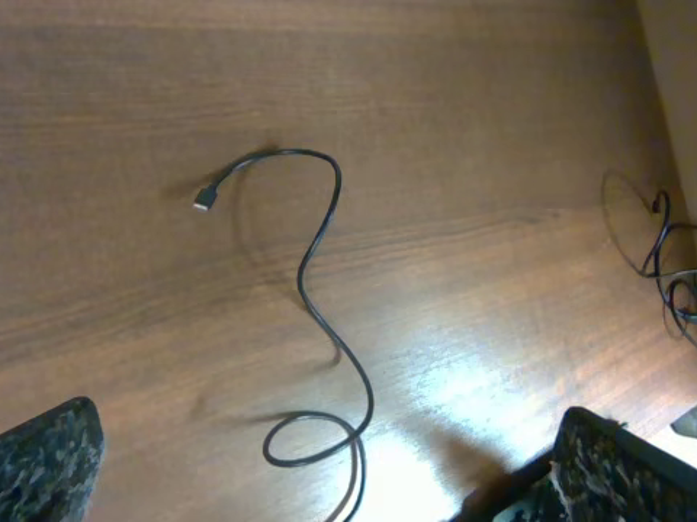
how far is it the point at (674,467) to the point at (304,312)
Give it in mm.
433 mm
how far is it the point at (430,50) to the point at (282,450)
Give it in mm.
521 mm
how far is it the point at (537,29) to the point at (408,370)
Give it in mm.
570 mm
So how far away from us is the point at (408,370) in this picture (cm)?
54.8 cm
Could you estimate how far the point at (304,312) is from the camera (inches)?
19.4 in
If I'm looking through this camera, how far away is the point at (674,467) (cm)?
7.1 cm
